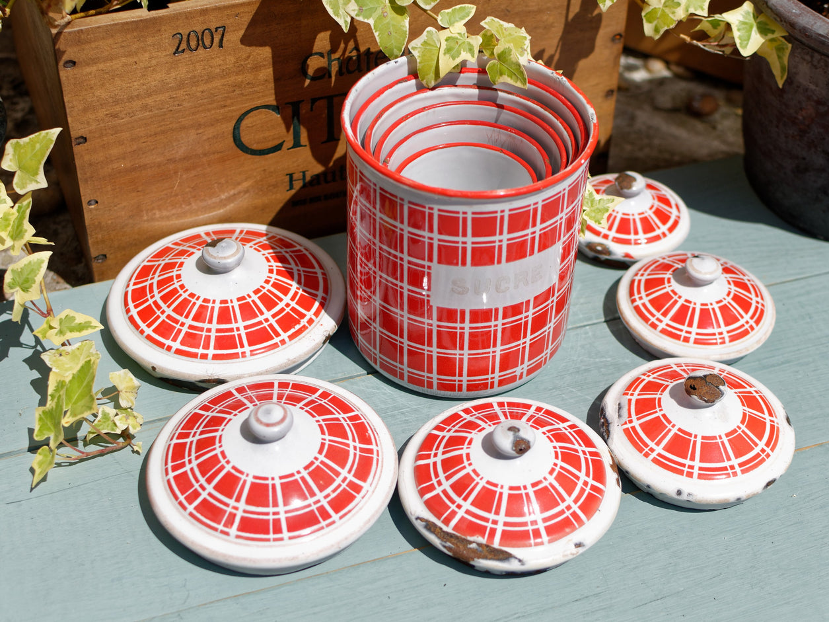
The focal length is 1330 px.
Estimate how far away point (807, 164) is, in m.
0.974
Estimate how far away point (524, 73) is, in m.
0.819
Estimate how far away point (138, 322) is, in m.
0.835
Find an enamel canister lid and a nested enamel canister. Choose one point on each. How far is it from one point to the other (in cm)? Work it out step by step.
Enamel canister lid: at (270, 472), depth ~ 74.5 cm
Nested enamel canister: at (459, 263), depth ~ 77.4 cm
Offset in the image plane ~ 15.8 cm
Depth offset = 77.4 - 74.5 = 2.9 cm
Total distance = sqrt(offset in the image plane**2 + depth offset**2) = sqrt(15.8**2 + 2.9**2) = 16.1 cm
